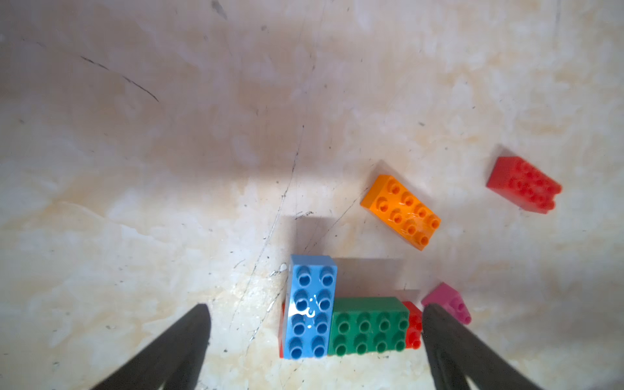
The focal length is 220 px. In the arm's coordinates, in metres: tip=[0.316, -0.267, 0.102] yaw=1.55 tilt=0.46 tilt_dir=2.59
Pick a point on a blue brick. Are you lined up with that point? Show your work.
Blue brick: pixel (309, 287)
Where the gripper would land: (295, 267)
Offset right in the picture ≈ 0.009 m
Offset up in the picture ≈ -0.014 m
Picture right, in the arm's axes = (cos(yaw), sin(yaw)) = (cos(1.55), sin(1.55)) = (0.021, 1.000)
Picture up, in the arm's axes = (-sin(yaw), cos(yaw)) = (-1.000, 0.021)
Move = offset right · picture right + offset up · picture up = 0.009 · (0.021, 1.000) + (-0.014) · (-1.000, 0.021) = (0.014, 0.009) m
New position = tip + move = (0.316, -0.267) + (0.014, 0.009) = (0.330, -0.258) m
Distance to move = √(0.014² + 0.009²) = 0.017 m
Lined up (within 0.02 m)? 0.017 < 0.02, so yes
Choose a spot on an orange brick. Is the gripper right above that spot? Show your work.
Orange brick: pixel (402, 211)
Where the gripper would land: (295, 267)
Offset right in the picture ≈ 0.091 m
Offset up in the picture ≈ 0.030 m
Picture right, in the arm's axes = (cos(yaw), sin(yaw)) = (cos(1.55), sin(1.55)) = (0.021, 1.000)
Picture up, in the arm's axes = (-sin(yaw), cos(yaw)) = (-1.000, 0.021)
Move = offset right · picture right + offset up · picture up = 0.091 · (0.021, 1.000) + 0.030 · (-1.000, 0.021) = (-0.028, 0.092) m
New position = tip + move = (0.316, -0.267) + (-0.028, 0.092) = (0.288, -0.175) m
Distance to move = √((-0.028)² + 0.092²) = 0.096 m
Lined up (within 0.02 m)? 0.096 ≥ 0.02, so no
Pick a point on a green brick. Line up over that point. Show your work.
Green brick: pixel (370, 326)
Where the gripper would land: (295, 267)
Offset right in the picture ≈ 0.055 m
Offset up in the picture ≈ -0.047 m
Picture right, in the arm's axes = (cos(yaw), sin(yaw)) = (cos(1.55), sin(1.55)) = (0.021, 1.000)
Picture up, in the arm's axes = (-sin(yaw), cos(yaw)) = (-1.000, 0.021)
Move = offset right · picture right + offset up · picture up = 0.055 · (0.021, 1.000) + (-0.047) · (-1.000, 0.021) = (0.048, 0.054) m
New position = tip + move = (0.316, -0.267) + (0.048, 0.054) = (0.364, -0.213) m
Distance to move = √(0.048² + 0.054²) = 0.072 m
Lined up already (within 0.02 m)? 0.072 ≥ 0.02, so no
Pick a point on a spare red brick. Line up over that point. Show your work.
Spare red brick: pixel (524, 184)
Where the gripper would land: (295, 267)
Offset right in the picture ≈ 0.217 m
Offset up in the picture ≈ 0.049 m
Picture right, in the arm's axes = (cos(yaw), sin(yaw)) = (cos(1.55), sin(1.55)) = (0.021, 1.000)
Picture up, in the arm's axes = (-sin(yaw), cos(yaw)) = (-1.000, 0.021)
Move = offset right · picture right + offset up · picture up = 0.217 · (0.021, 1.000) + 0.049 · (-1.000, 0.021) = (-0.044, 0.218) m
New position = tip + move = (0.316, -0.267) + (-0.044, 0.218) = (0.272, -0.049) m
Distance to move = √((-0.044)² + 0.218²) = 0.222 m
Lined up already (within 0.02 m)? 0.222 ≥ 0.02, so no
